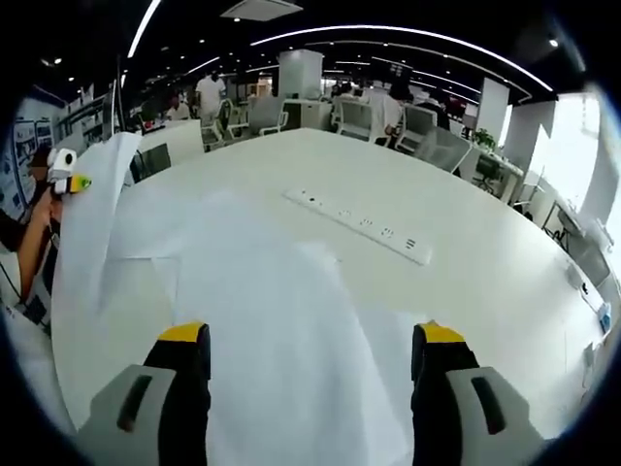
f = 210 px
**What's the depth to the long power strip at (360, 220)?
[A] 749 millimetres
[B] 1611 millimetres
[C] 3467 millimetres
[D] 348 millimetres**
D

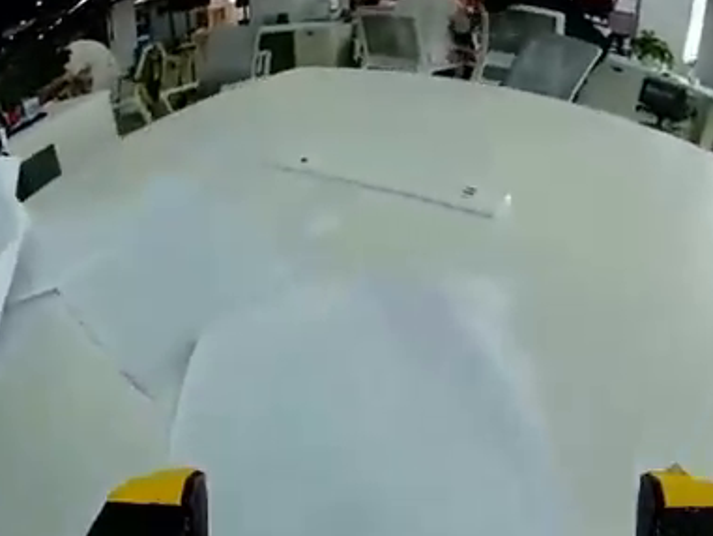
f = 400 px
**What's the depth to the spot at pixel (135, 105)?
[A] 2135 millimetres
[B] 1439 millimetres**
A

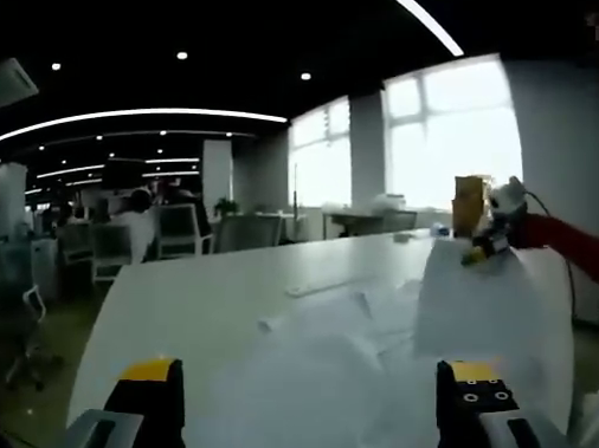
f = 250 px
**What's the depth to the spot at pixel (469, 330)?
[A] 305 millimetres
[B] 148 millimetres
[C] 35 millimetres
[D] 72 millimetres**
A

